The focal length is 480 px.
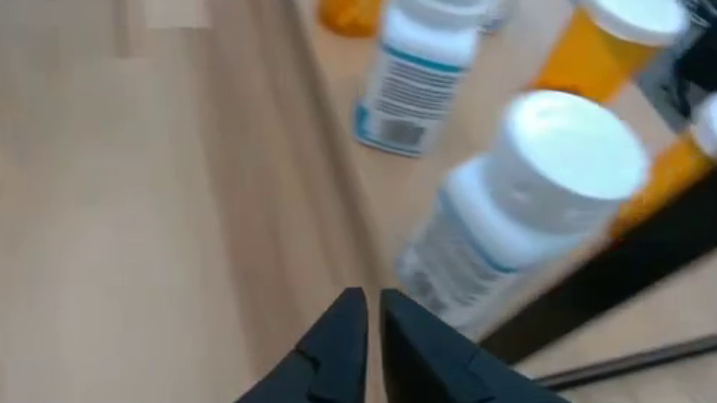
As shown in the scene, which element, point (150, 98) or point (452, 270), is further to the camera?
point (150, 98)

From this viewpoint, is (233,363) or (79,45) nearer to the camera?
(233,363)

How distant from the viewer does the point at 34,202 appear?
22.8cm

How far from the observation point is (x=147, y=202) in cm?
24.2

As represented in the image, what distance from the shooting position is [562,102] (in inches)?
5.64

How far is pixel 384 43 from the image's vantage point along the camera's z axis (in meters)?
0.18

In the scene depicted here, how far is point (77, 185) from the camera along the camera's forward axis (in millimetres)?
238

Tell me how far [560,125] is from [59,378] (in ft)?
0.68

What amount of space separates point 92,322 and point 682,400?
11.29 inches

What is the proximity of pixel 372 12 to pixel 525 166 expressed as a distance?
0.17 meters

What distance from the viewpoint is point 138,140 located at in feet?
0.86

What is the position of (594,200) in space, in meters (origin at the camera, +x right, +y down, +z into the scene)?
(0.059, 0.000, 0.124)

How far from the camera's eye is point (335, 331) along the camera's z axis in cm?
8.0

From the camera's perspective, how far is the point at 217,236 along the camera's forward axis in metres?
0.24

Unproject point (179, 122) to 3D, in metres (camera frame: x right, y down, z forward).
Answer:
(-0.104, -0.046, 0.277)

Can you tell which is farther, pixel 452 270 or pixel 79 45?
pixel 79 45

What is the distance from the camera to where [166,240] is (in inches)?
9.13

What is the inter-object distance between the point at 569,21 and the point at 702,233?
0.16 m

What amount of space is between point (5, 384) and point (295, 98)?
8.40 inches

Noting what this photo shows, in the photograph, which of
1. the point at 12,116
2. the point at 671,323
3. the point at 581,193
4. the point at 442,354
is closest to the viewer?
the point at 442,354

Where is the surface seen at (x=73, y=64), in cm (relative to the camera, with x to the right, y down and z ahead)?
(-17.3, -8.3, 28.4)

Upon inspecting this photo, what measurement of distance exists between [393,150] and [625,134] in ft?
0.34

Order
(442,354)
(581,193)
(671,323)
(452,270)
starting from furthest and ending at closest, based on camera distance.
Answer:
(671,323) > (452,270) > (581,193) > (442,354)
